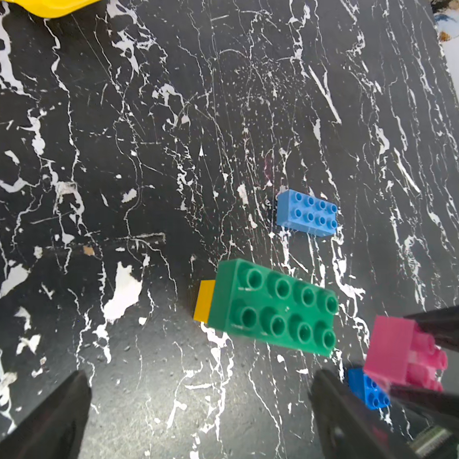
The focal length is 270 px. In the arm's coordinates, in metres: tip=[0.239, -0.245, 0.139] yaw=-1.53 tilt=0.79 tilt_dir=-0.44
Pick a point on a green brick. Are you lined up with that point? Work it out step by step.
Green brick: at (271, 307)
Spot straight below the gripper: (134, 335)
Offset right in the image: about 0.040 m
Offset up in the image: about 0.023 m
Image right, in the arm's axes = (cos(yaw), sin(yaw)) = (cos(-1.53), sin(-1.53)) = (0.041, -0.999)
Image up, in the arm's axes = (-sin(yaw), cos(yaw)) = (0.999, 0.041)
Move = offset right * image right + offset up * image up = 0.040 * (0.041, -0.999) + 0.023 * (0.999, 0.041) = (0.025, -0.039) m
Target = tip + move = (0.239, -0.245) + (0.025, -0.039) = (0.264, -0.284) m
Distance to move = sqrt(0.025^2 + (-0.039)^2) = 0.046 m
Lined up (within 0.02 m)? 0.046 >= 0.02, so no
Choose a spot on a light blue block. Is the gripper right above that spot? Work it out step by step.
Light blue block: at (305, 213)
Spot straight below the gripper: (134, 335)
Offset right in the image: about 0.162 m
Offset up in the image: about 0.104 m
Image right, in the arm's axes = (cos(yaw), sin(yaw)) = (cos(-1.53), sin(-1.53)) = (0.041, -0.999)
Image up, in the arm's axes = (-sin(yaw), cos(yaw)) = (0.999, 0.041)
Move = offset right * image right + offset up * image up = 0.162 * (0.041, -0.999) + 0.104 * (0.999, 0.041) = (0.111, -0.158) m
Target = tip + move = (0.239, -0.245) + (0.111, -0.158) = (0.350, -0.403) m
Distance to move = sqrt(0.111^2 + (-0.158)^2) = 0.193 m
Lined up (within 0.02 m)? 0.193 >= 0.02, so no
